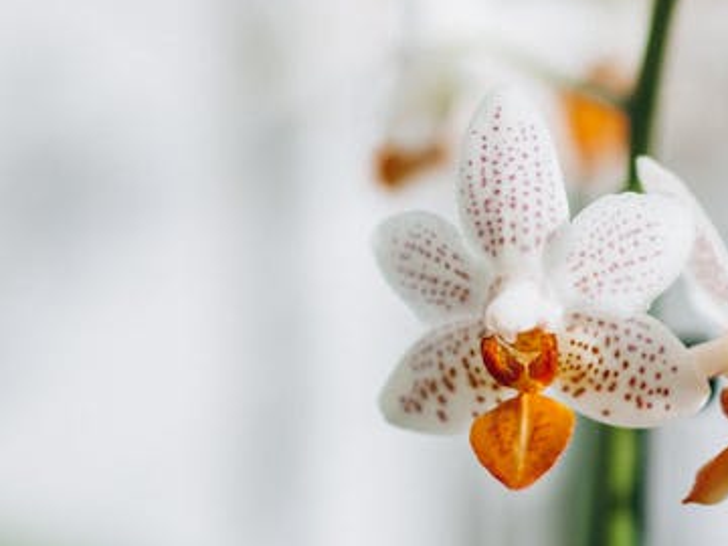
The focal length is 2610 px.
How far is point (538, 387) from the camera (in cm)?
29.5
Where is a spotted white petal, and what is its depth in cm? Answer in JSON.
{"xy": [510, 178], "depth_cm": 29.7}
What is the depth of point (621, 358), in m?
0.30
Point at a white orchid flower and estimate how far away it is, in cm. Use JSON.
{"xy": [534, 302], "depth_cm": 29.5}
